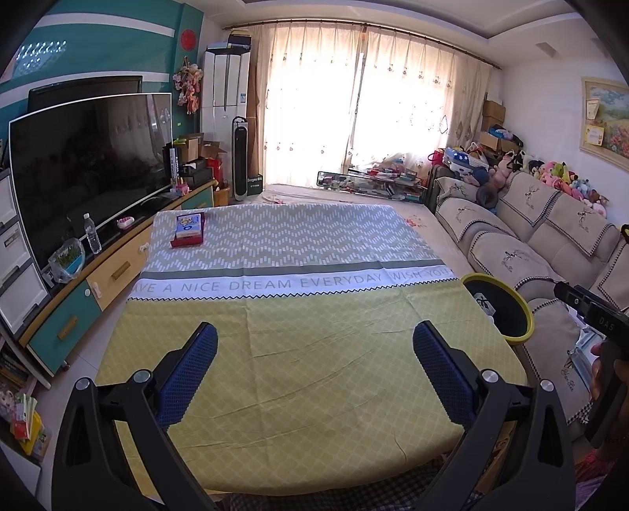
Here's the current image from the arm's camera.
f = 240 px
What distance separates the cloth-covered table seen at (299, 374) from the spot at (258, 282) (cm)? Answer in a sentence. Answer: The real-world distance between the cloth-covered table seen at (299, 374) and the spot at (258, 282) is approximately 17.2 centimetres.
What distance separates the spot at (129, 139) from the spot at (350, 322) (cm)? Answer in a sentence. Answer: The real-world distance between the spot at (129, 139) and the spot at (350, 322) is approximately 191.3 centimetres.
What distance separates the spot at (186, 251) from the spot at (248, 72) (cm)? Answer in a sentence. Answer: The real-world distance between the spot at (186, 251) and the spot at (248, 72) is approximately 264.9 centimetres.
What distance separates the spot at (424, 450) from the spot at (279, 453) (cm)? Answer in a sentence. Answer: The real-world distance between the spot at (424, 450) and the spot at (279, 453) is approximately 14.5 centimetres.
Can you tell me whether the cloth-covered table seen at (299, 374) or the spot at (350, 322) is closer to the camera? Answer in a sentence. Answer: In the depth comparison of the cloth-covered table seen at (299, 374) and the spot at (350, 322), the closer one is the cloth-covered table seen at (299, 374).
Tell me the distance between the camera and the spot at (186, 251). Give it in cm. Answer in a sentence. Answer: The distance from the camera to the spot at (186, 251) is 42.4 centimetres.
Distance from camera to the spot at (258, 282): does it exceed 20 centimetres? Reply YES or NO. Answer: YES
